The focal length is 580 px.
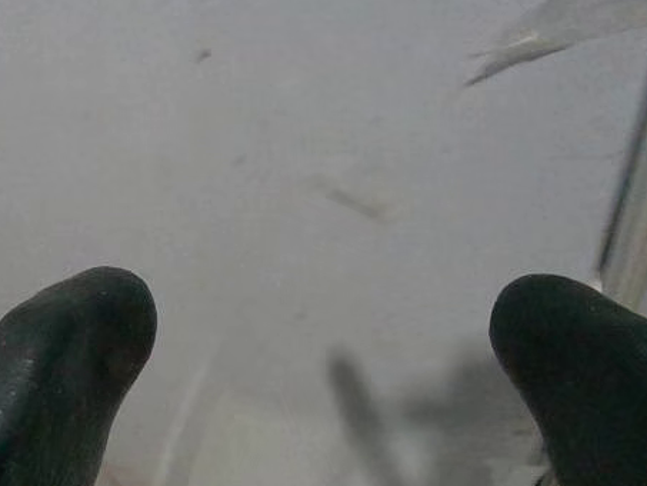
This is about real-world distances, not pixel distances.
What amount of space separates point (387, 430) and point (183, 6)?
25.5 cm

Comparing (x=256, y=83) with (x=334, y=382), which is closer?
(x=256, y=83)

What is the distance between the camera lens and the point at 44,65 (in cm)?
24.8

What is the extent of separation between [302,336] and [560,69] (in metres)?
0.193

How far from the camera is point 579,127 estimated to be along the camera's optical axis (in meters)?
0.175

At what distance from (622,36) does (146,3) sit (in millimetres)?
153

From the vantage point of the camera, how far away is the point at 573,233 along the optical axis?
0.652 ft

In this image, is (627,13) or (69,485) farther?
(627,13)

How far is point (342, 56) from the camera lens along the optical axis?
0.191 metres

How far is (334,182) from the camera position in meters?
0.231

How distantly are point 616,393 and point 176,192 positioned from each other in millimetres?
229

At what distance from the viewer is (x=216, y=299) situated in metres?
0.320

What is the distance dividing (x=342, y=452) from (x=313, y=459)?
3.6 centimetres

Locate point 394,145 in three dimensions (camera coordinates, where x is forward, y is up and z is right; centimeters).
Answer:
(20.7, 3.4, 2.5)

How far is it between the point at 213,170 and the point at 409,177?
89 mm

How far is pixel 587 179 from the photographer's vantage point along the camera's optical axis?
184 mm

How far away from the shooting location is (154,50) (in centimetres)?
22.1

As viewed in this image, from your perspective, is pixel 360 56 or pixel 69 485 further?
pixel 360 56

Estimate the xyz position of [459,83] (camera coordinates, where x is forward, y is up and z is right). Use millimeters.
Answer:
(181, 48, 41)

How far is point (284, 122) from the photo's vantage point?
22.1 centimetres

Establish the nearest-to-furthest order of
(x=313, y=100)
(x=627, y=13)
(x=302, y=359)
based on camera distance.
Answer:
(x=627, y=13), (x=313, y=100), (x=302, y=359)

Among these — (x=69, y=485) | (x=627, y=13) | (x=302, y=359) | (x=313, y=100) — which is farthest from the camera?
(x=302, y=359)

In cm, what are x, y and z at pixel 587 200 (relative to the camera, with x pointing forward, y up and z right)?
(18.9, 1.3, 8.3)
